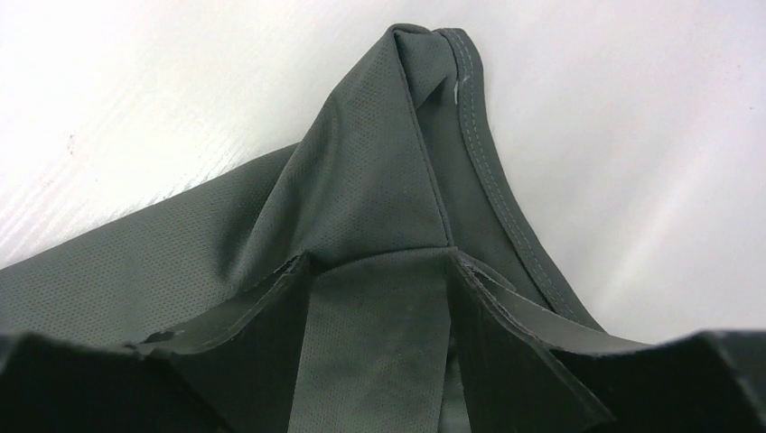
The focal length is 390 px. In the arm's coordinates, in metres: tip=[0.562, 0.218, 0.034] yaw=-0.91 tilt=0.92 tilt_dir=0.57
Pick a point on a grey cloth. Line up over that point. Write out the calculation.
Grey cloth: pixel (384, 194)
Where the gripper would land: (378, 262)
Offset right in the picture ~ 0.002 m
Offset up in the picture ~ 0.025 m
Picture right, in the arm's axes = (cos(yaw), sin(yaw)) = (cos(-0.91), sin(-0.91)) = (0.614, -0.790)
Picture up, in the arm's axes = (-sin(yaw), cos(yaw)) = (0.790, 0.614)
Move = offset right * picture right + offset up * picture up = 0.002 * (0.614, -0.790) + 0.025 * (0.790, 0.614) = (0.021, 0.014) m
New position = tip + move = (0.562, 0.218) + (0.021, 0.014) = (0.583, 0.232) m
Distance to move = sqrt(0.021**2 + 0.014**2) = 0.025 m
Lined up to begin with (within 0.02 m)? 0.025 >= 0.02, so no
